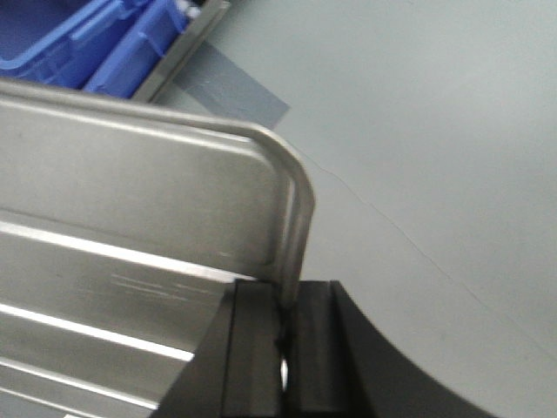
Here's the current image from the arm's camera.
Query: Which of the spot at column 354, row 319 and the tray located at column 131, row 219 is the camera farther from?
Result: the tray located at column 131, row 219
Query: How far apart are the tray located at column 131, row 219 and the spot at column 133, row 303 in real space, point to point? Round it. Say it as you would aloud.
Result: three centimetres
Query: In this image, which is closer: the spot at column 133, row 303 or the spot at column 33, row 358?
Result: the spot at column 133, row 303
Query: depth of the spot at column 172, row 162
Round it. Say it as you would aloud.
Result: eleven centimetres
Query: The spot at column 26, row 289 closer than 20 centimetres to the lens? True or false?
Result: true
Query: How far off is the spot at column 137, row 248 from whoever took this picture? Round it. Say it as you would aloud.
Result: twelve centimetres
